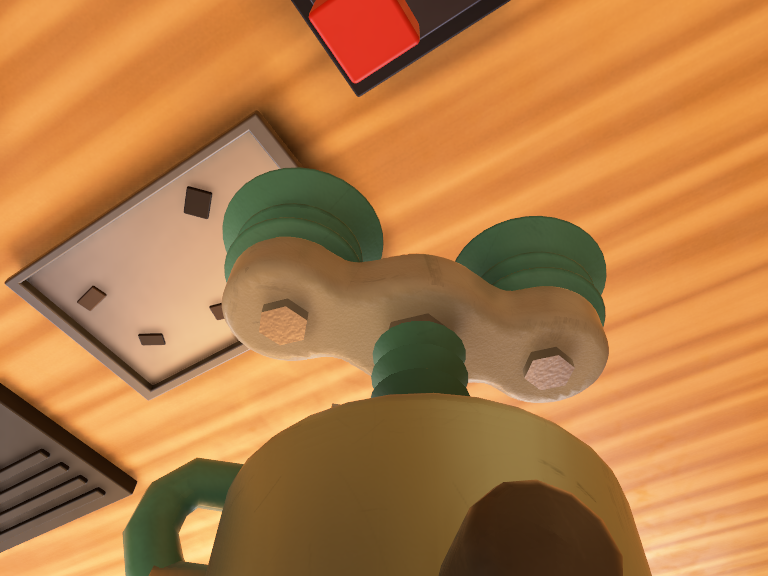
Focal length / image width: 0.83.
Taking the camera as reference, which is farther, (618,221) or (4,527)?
(4,527)

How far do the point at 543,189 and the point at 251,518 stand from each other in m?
0.446

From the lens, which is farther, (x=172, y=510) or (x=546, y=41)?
(x=546, y=41)

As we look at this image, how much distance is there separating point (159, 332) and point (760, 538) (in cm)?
70.8

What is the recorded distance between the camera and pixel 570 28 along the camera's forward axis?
1.342ft

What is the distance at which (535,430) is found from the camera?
0.067m

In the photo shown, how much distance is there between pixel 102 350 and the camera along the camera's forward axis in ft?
1.854

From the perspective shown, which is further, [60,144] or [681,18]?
[60,144]

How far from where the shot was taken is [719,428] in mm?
632

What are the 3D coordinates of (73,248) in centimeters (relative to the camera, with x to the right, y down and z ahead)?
(-24.7, -3.1, 50.8)

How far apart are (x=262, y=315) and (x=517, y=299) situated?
45 millimetres

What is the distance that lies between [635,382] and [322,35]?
0.483 metres

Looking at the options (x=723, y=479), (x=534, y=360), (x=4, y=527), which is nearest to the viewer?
(x=534, y=360)

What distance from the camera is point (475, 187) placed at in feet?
1.572

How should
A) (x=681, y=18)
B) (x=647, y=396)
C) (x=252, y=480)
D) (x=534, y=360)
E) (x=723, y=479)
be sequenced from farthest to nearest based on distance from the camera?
(x=723, y=479), (x=647, y=396), (x=681, y=18), (x=534, y=360), (x=252, y=480)

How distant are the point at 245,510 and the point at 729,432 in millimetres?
682

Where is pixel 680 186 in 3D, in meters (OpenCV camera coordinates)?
(0.220, -0.075, 0.474)

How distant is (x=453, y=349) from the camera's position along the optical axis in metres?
0.107

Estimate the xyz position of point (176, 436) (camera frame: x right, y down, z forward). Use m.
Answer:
(-0.215, 0.154, 0.662)

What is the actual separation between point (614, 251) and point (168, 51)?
36.2 cm

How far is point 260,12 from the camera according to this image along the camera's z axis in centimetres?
40.8

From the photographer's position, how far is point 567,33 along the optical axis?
0.411m

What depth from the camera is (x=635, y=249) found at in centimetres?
50.8
